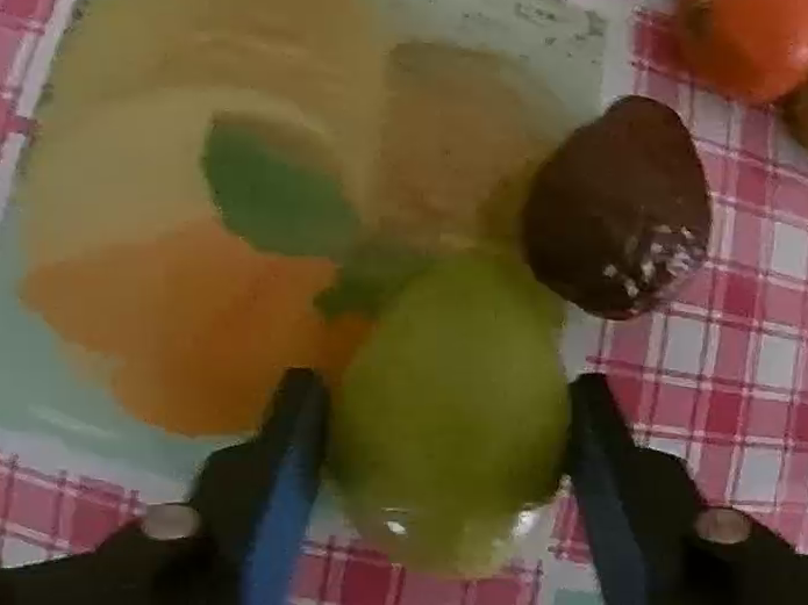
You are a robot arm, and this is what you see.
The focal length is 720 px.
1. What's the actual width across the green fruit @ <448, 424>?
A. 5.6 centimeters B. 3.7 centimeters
B. 3.7 centimeters
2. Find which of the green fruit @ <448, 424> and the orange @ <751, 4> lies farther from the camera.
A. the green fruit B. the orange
B. the orange
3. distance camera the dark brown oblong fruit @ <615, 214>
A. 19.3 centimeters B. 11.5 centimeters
B. 11.5 centimeters
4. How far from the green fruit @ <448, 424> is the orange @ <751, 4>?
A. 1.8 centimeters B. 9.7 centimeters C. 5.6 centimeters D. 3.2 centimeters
B. 9.7 centimeters
